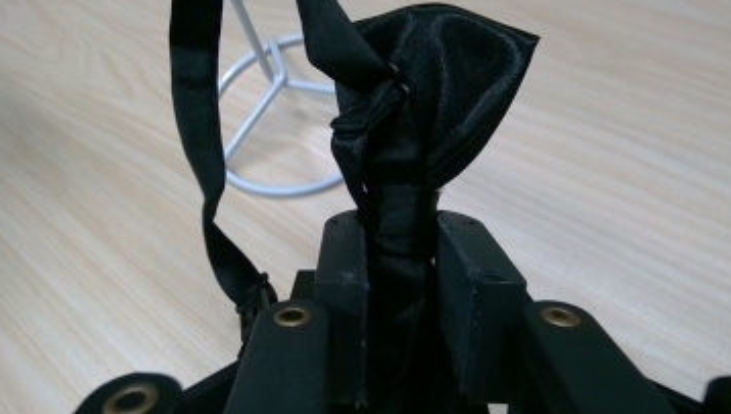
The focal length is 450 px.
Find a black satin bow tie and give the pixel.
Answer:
(440, 68)

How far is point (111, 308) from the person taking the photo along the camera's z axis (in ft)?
0.84

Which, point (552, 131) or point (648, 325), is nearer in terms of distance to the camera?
point (648, 325)

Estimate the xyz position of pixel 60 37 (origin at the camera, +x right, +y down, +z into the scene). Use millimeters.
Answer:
(-271, -150, 392)

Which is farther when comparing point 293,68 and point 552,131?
point 293,68

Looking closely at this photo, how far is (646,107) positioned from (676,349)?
0.14 metres

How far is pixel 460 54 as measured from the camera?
0.294 feet

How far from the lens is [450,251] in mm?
86

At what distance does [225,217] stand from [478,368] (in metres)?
0.23

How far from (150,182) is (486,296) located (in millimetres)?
280

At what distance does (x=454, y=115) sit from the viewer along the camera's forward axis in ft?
0.30

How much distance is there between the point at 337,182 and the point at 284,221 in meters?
0.04

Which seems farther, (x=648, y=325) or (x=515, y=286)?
(x=648, y=325)

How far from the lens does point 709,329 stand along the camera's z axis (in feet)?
0.66

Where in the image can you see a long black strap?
[195,98]

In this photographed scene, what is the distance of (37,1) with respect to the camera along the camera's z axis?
42.6 cm

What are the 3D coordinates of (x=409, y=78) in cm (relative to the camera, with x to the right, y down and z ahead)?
(0.9, -2.6, 9.2)

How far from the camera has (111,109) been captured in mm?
337

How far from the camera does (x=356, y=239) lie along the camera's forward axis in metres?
0.09
